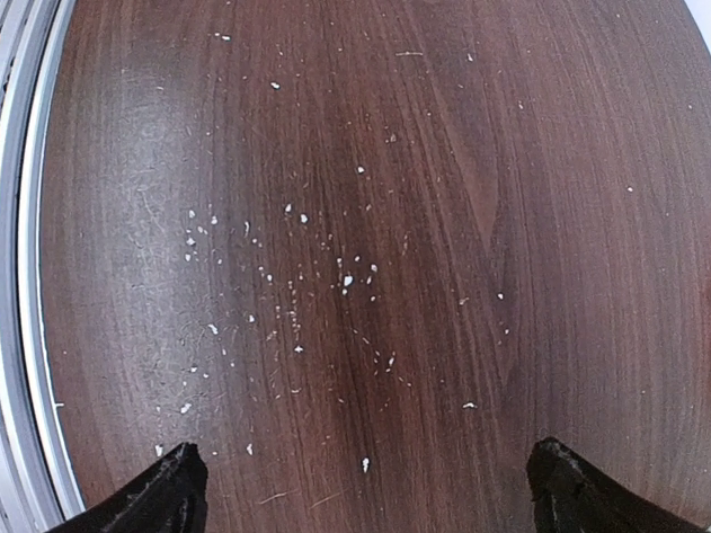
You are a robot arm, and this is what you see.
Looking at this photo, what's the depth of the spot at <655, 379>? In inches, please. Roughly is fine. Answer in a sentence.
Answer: The camera is separated from the spot at <655, 379> by 9 in.
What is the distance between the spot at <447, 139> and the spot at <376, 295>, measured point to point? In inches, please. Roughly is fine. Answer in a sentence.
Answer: A straight line from the spot at <447, 139> to the spot at <376, 295> would be 4 in long.
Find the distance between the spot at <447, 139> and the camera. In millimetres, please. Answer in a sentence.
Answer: The spot at <447, 139> appears at a camera distance of 218 mm.
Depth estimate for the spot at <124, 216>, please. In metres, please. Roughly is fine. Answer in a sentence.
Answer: In camera coordinates, the spot at <124, 216> has a depth of 0.19 m.
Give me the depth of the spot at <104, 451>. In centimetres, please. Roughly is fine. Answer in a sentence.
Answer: The estimated depth of the spot at <104, 451> from the camera is 17 cm.
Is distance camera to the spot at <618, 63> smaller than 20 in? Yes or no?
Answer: yes
